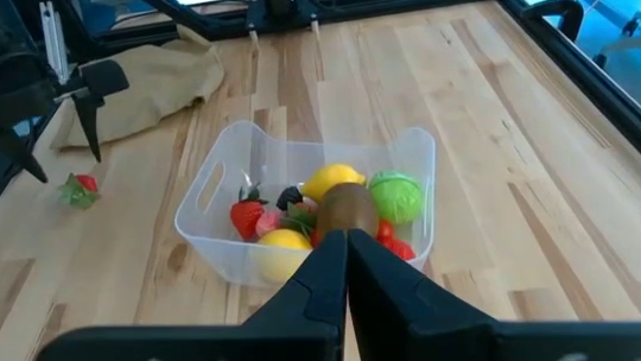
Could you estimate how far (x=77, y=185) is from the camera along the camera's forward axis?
1.370 feet

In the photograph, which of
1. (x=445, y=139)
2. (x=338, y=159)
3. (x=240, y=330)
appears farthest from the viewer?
(x=445, y=139)

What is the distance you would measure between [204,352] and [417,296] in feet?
0.138

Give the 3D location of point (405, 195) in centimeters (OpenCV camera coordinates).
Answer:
(7.2, 1.3, 33.4)

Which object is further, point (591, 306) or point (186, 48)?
point (186, 48)

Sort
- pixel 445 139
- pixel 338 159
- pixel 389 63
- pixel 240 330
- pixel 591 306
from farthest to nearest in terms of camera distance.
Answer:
pixel 389 63, pixel 445 139, pixel 338 159, pixel 591 306, pixel 240 330

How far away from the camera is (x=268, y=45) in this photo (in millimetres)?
641

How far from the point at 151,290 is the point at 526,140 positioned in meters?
0.418

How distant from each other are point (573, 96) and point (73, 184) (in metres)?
0.593

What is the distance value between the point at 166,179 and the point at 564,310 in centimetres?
40.9

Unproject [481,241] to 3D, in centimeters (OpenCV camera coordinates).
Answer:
(14.4, 5.5, 35.1)

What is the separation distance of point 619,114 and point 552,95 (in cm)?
7.3

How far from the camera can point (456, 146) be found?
0.437 meters

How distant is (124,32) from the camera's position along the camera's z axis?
71.7cm

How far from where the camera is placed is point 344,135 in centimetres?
47.0

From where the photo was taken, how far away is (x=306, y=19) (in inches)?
25.86

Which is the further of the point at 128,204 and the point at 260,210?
the point at 128,204

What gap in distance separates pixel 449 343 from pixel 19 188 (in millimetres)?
571

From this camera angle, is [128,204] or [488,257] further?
[128,204]

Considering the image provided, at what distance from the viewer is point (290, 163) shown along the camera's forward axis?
0.422 metres

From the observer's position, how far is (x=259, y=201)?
1.230 ft

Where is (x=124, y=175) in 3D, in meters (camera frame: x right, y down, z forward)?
(-0.237, -0.006, 0.460)

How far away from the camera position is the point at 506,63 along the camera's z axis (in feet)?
1.763
